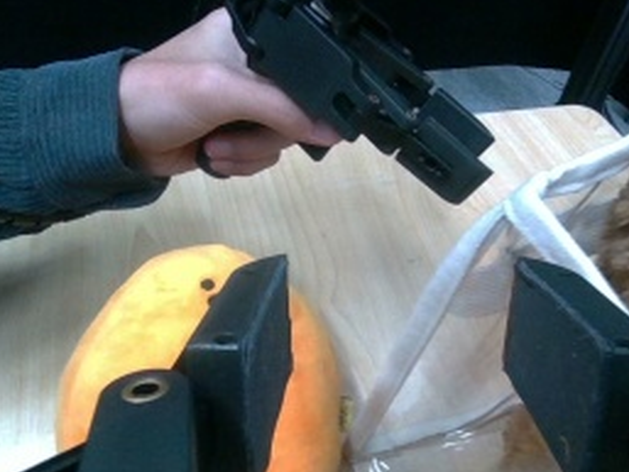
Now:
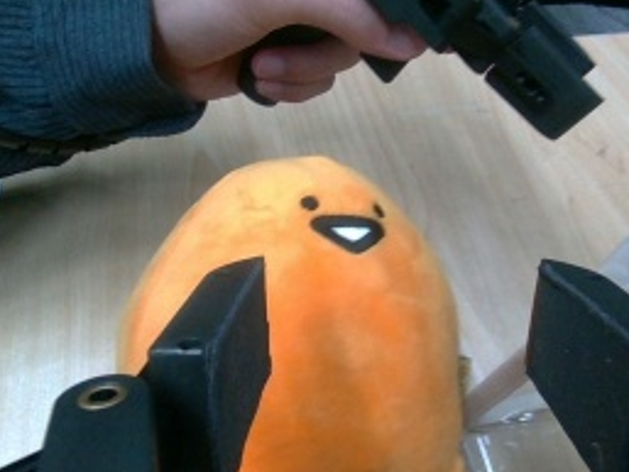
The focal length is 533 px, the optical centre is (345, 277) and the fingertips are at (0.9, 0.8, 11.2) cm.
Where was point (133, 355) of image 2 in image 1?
[68, 409]
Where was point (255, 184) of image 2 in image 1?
[167, 270]
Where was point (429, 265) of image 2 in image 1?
[308, 326]
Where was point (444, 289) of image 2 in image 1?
[321, 345]
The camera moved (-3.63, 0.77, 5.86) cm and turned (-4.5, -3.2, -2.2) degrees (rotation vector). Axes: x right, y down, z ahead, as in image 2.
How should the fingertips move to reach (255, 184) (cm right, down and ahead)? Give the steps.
Match in image 1: (167, 270)
Lens distortion: small
Corrected for the turn = (167, 270) rotated by (4.5, 3.2, 2.2) degrees = (200, 222)
Shift in x = 200 − 255 = -55 px
Pixels from centre = 200 − 345 = -145 px
Depth = (focal length × move right − pixels from centre × move ahead) ÷ shift = (533 × (-3.63) − (-145) × 5.86) ÷ (-55) = (-1934.79 − (-849.7)) ÷ (-55) = -1085.09 ÷ (-55) = 19.7 cm
Right of the camera = (x − centre x) × depth ÷ focal length = (255 − 345) × 19.7 ÷ 533 = -3.3 cm
Down from the camera = (y − centre y) × depth ÷ focal length = (184 − 277) × 19.7 ÷ 533 = -3.4 cm
Offset = (right, down, depth) − fingertips = (-3.3, -3.4, 19.7) − (0.9, 0.8, 11.2) = (-4.2, -4.2, 8.5) cm
If I closed now, would that point be between the fingertips? no
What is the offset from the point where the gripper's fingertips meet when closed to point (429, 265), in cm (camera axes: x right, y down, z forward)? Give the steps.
Match in image 1: (308, 326)
Lens distortion: small
Corrected for the turn = (308, 326) rotated by (4.5, 3.2, 2.2) degrees = (337, 283)
Shift in x = 337 − 429 = -92 px
Pixels from centre = 337 − 345 = -8 px
Depth = (focal length × move right − pixels from centre × move ahead) ÷ shift = (533 × (-3.63) − (-8) × 5.86) ÷ (-92) = (-1934.79 − (-46.88)) ÷ (-92) = -1887.91 ÷ (-92) = 20.5 cm
Right of the camera = (x − centre x) × depth ÷ focal length = (429 − 345) × 20.5 ÷ 533 = 3.2 cm
Down from the camera = (y − centre y) × depth ÷ focal length = (265 − 277) × 20.5 ÷ 533 = -0.5 cm
Offset = (right, down, depth) − fingertips = (3.2, -0.5, 20.5) − (0.9, 0.8, 11.2) = (2.3, -1.3, 9.3) cm
If I closed now, would that point be between the fingertips? no
